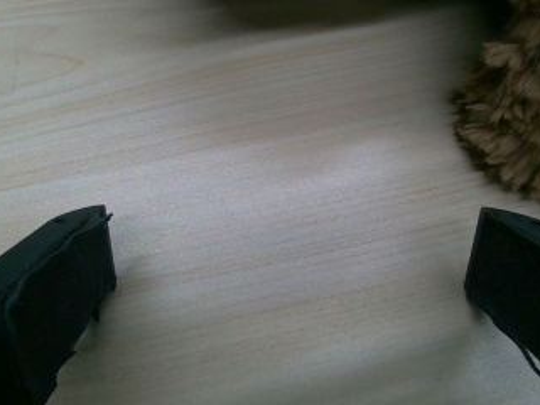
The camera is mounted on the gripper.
the spot at (274,314) compared to the spot at (98,270), nearer	the spot at (98,270)
dist the spot at (274,314) to the spot at (151,240)	4.1 centimeters
the spot at (151,240) camera depth	10.6 centimeters
spatial distance the spot at (98,270) to the spot at (306,211)	6.0 centimeters
the spot at (444,225) distance from viewpoint	11.1 centimeters
the spot at (145,228) ↔ the spot at (444,225) distance	8.9 centimeters
